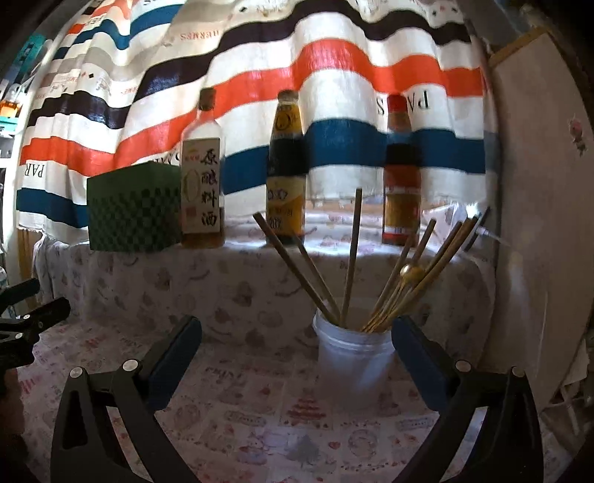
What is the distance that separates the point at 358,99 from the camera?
0.824 feet

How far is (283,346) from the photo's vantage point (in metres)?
0.32

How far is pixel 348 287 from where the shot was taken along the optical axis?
237 millimetres

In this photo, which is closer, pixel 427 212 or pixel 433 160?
pixel 433 160

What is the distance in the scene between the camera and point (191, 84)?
322 millimetres

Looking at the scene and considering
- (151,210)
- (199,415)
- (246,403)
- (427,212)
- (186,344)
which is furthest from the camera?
(427,212)

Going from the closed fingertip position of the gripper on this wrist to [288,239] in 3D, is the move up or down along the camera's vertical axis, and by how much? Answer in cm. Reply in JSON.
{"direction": "up", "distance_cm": 5.3}

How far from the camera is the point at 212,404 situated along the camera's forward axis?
195mm

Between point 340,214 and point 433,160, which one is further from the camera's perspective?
point 340,214

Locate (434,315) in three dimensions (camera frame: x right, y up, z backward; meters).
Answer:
(0.205, -0.097, -0.287)

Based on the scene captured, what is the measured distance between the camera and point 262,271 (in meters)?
0.30

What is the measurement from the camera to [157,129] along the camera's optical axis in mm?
339

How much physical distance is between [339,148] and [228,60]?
0.27 metres

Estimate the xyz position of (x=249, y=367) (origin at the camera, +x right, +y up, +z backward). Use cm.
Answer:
(-6.3, -15.5, -27.1)

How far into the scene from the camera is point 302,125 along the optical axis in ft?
1.00

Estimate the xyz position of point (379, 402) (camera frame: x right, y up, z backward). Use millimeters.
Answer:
(93, -170, -204)

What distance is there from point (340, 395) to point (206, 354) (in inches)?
7.73

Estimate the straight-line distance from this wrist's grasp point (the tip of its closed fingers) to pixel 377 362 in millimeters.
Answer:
114

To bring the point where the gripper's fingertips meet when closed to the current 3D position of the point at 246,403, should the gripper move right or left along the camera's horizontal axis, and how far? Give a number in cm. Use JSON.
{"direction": "left", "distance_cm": 5.6}

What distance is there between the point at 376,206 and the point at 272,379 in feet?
1.16

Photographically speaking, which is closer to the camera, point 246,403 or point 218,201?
point 246,403

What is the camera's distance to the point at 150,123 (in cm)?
32.2

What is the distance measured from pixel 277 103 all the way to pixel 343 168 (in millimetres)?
168

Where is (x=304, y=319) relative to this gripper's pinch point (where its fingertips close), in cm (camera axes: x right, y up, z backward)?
(0.9, -5.8, -17.6)

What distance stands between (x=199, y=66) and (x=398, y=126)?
38.9cm

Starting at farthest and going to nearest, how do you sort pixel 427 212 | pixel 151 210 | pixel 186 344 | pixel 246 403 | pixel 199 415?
pixel 427 212
pixel 151 210
pixel 246 403
pixel 199 415
pixel 186 344

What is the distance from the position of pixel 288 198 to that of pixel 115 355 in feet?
1.17
